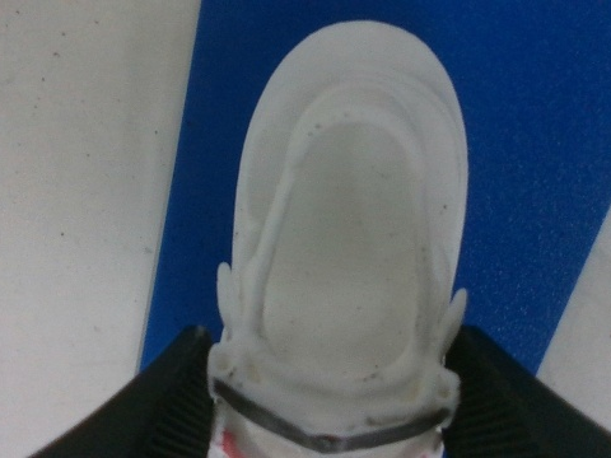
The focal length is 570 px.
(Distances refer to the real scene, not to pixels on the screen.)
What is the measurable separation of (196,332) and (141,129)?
0.061 meters

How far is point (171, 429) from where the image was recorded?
86mm

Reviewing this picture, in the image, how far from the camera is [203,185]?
0.149 metres

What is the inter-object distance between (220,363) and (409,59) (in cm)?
8.0

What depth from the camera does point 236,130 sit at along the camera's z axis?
0.144m

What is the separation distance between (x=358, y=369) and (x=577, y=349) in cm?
6.0

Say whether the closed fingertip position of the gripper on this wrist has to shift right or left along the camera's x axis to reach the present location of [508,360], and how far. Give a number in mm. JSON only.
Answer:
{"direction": "right", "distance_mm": 33}

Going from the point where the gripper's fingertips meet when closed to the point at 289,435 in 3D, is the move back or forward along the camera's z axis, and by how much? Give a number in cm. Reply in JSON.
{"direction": "back", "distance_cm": 2.1}

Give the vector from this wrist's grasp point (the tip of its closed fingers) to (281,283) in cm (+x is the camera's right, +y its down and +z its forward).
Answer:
(-0.8, -2.1, 0.8)

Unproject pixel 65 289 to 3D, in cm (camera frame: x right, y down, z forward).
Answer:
(-6.8, 1.7, 16.1)

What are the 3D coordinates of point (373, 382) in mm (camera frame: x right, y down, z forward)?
(13, 29, 108)

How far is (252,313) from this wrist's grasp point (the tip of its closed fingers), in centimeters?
2.1

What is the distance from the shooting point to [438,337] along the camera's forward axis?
12.3 cm

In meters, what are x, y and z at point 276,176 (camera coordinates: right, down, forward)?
(-0.007, -0.012, 0.131)

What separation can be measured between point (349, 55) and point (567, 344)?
0.086 metres

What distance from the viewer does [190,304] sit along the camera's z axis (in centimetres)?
15.6

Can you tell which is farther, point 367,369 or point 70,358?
point 70,358

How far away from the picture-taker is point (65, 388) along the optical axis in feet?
0.547

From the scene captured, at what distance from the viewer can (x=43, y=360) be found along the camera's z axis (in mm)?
166

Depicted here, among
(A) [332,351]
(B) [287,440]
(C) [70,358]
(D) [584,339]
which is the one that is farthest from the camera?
(C) [70,358]

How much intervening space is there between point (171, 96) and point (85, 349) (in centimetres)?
7.6

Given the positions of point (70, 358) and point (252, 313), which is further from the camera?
point (70, 358)

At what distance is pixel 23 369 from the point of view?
0.551 feet

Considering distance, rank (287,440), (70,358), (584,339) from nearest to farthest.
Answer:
(287,440) < (584,339) < (70,358)

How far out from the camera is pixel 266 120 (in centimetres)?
13.2

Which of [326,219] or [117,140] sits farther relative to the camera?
[117,140]

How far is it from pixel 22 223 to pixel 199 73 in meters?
0.067
